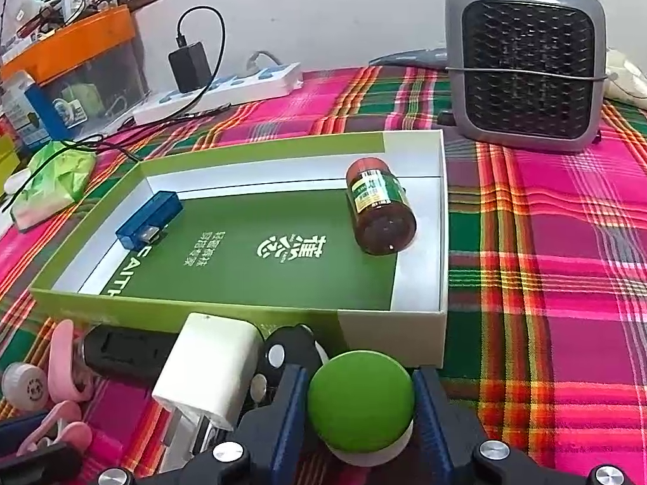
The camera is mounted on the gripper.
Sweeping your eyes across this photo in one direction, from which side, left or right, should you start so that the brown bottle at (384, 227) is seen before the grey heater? left
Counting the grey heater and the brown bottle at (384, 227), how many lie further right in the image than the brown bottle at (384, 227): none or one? one
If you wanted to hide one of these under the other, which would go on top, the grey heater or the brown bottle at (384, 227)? the grey heater
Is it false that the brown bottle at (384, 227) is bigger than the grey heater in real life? yes
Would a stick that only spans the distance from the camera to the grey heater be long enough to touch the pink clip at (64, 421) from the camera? yes
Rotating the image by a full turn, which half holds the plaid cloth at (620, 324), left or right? right
